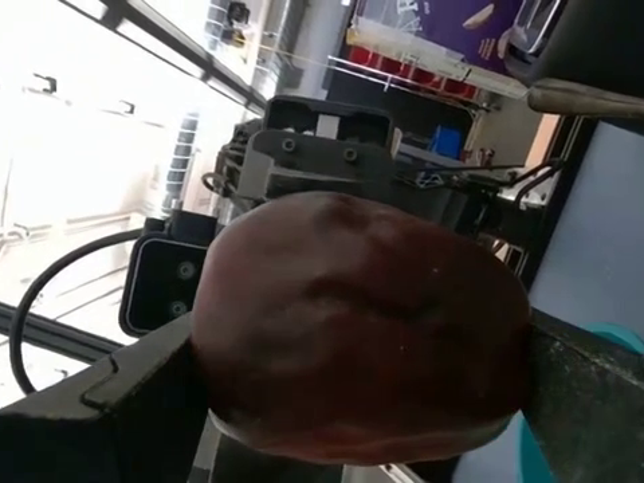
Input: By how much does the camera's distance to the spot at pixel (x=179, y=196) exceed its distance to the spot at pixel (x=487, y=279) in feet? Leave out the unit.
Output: 12.2
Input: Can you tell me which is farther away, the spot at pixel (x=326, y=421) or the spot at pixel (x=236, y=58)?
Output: spot at pixel (x=236, y=58)
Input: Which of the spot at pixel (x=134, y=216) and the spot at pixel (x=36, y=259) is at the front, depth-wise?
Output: spot at pixel (x=36, y=259)
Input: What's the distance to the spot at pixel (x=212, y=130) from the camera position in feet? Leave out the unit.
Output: 12.8
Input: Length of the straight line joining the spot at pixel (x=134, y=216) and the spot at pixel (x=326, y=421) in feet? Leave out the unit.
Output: 13.4
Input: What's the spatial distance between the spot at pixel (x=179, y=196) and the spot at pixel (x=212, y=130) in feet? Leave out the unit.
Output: 2.2
